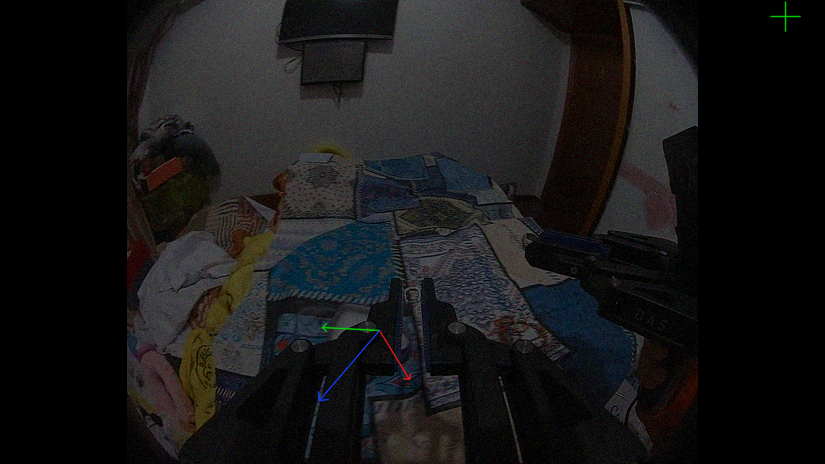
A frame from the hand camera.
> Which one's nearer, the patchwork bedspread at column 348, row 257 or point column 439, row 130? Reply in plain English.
The patchwork bedspread at column 348, row 257 is nearer the lens.
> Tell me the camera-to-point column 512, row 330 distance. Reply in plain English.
About 0.8 ft.
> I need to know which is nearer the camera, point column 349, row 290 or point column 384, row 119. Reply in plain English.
Point column 349, row 290 is closer.
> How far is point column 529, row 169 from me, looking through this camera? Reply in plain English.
6.5 ft from the camera.
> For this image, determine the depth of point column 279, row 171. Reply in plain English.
Depth: 4.3 ft.
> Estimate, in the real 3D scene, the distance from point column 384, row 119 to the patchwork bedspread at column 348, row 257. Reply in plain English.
I'd say 4.2 ft.
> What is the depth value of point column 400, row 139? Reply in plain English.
The depth is 4.8 ft.
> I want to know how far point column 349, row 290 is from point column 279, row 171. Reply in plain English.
About 4.6 ft.
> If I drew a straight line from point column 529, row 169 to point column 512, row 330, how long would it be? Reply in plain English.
~7.1 ft
